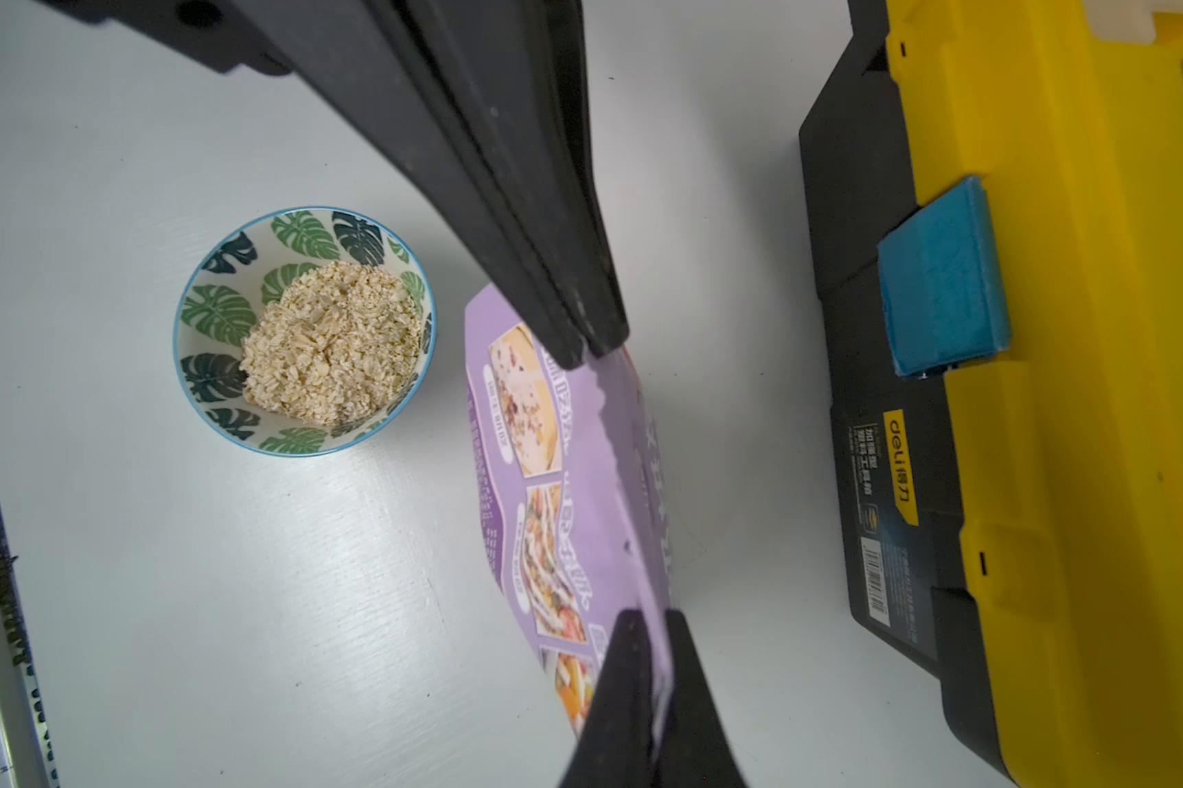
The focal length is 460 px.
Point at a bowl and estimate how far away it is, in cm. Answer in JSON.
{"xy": [285, 243], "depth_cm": 25.4}
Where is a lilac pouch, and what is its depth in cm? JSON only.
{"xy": [546, 434], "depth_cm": 13.4}
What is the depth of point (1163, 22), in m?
0.178
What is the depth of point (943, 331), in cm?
19.1
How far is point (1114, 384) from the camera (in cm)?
14.4
